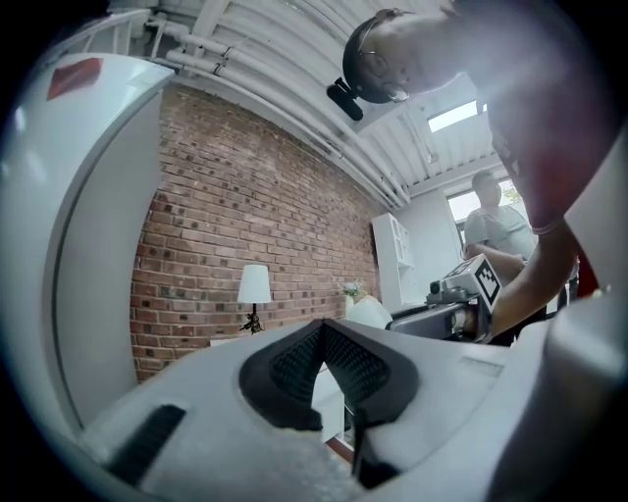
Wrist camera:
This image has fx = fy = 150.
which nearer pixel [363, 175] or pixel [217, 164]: pixel [217, 164]
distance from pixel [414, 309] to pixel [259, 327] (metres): 0.648
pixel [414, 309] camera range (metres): 0.203
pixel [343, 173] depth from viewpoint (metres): 1.805
